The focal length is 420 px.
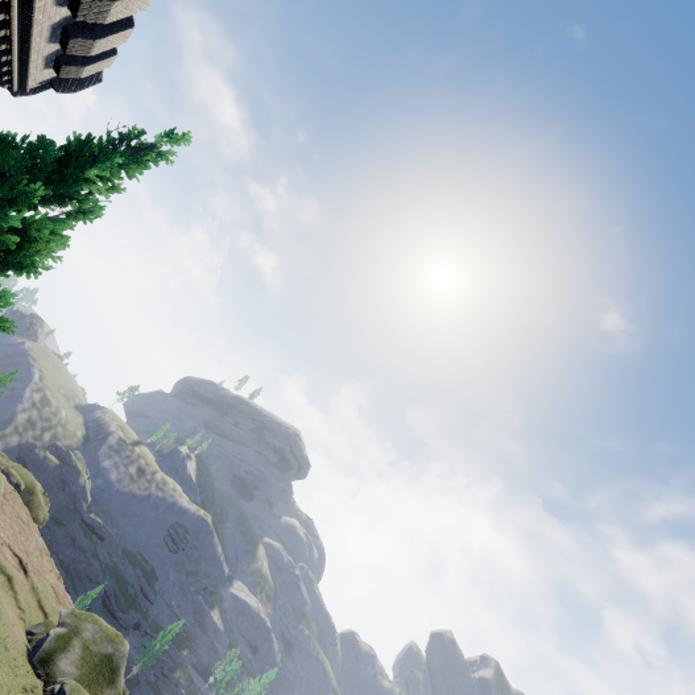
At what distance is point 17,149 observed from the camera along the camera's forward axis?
5.11 meters

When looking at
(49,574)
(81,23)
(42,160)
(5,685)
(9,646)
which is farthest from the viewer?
(49,574)

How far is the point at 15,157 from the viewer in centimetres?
475

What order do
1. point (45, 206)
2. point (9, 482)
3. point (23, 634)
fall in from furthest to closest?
point (9, 482) → point (23, 634) → point (45, 206)

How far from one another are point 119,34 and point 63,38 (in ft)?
4.69

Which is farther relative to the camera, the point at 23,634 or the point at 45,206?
the point at 23,634

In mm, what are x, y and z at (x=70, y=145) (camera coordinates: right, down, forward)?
(-4187, -3049, 5817)

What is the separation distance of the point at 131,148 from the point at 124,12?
20.2ft

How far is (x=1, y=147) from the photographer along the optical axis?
197 inches

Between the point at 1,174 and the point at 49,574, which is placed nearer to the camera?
the point at 1,174

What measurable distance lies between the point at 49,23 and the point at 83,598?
98.9 meters

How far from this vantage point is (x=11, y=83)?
12.6 meters

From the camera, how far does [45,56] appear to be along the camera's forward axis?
37.1 feet

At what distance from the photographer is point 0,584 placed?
122 feet

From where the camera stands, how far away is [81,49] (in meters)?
10.9

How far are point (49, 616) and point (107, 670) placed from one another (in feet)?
60.4

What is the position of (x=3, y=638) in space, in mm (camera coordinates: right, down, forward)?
(-25018, 20751, 30073)

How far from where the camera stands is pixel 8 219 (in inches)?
193

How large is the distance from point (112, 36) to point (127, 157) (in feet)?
25.8

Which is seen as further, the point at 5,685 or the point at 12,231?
the point at 5,685

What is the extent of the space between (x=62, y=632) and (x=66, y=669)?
2.92 m

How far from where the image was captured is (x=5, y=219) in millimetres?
4907

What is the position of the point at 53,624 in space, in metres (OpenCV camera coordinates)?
(-26.78, 24.63, 37.85)
